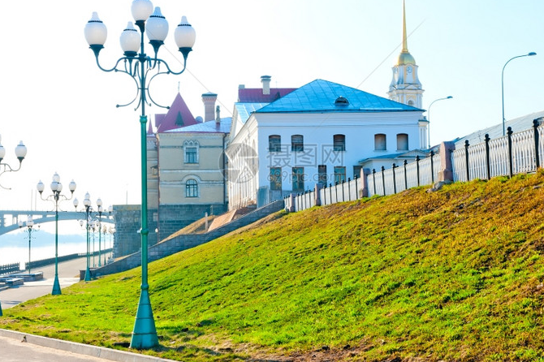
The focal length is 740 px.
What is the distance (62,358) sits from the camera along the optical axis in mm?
12643

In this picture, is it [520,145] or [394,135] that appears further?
[394,135]

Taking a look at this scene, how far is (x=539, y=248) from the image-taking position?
36.2ft

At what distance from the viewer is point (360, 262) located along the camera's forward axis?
15223 mm

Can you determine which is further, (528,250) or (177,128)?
(177,128)

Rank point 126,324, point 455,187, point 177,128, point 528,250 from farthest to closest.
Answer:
point 177,128 → point 455,187 → point 126,324 → point 528,250

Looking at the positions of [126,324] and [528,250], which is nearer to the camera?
[528,250]

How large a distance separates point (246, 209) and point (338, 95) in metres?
11.8

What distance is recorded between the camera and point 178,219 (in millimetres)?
70287

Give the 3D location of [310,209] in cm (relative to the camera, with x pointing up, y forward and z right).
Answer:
(-124, 3280, 170)

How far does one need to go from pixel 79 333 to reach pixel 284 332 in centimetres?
539

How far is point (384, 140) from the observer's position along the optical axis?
51.9 metres

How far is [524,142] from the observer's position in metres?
17.4

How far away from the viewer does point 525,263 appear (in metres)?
10.7

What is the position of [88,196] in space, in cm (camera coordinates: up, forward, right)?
(-83, 4145, -1022)

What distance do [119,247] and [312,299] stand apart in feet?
221

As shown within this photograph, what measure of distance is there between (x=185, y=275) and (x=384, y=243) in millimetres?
8690

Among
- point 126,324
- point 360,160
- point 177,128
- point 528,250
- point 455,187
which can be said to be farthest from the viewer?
point 177,128

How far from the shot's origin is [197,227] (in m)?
58.4

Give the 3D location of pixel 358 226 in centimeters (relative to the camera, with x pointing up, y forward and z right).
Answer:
(-119, 1961, 228)

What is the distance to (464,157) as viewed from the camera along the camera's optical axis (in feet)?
67.1

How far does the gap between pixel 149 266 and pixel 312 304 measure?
2125cm

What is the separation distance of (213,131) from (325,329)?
61.2 m
